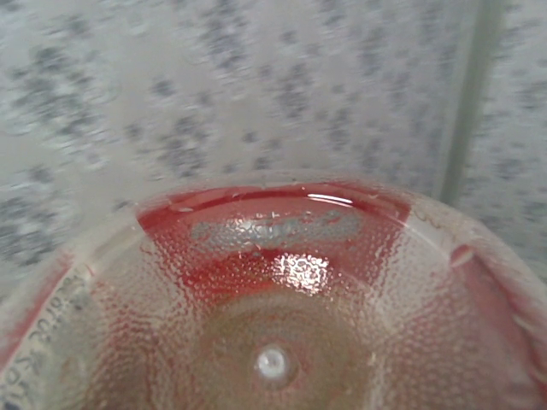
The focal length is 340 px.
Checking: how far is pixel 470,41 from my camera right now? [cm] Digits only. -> 47.5
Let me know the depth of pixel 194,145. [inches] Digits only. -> 10.0
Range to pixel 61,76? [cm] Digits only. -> 18.2
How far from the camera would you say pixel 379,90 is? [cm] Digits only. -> 38.9
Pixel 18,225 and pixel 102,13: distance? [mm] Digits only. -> 132
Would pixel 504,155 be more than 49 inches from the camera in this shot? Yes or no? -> no
